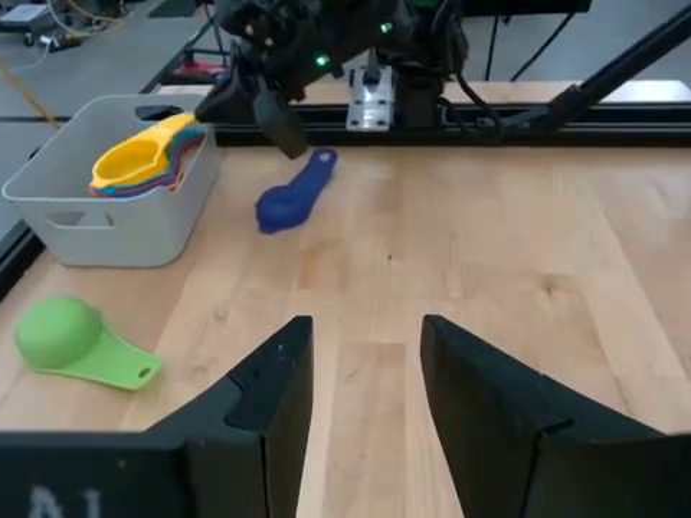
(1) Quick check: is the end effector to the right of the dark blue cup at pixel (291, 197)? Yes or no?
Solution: Yes
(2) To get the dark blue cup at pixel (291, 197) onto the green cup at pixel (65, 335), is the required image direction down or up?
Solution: Down
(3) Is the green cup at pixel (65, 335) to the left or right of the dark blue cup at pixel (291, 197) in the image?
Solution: Left
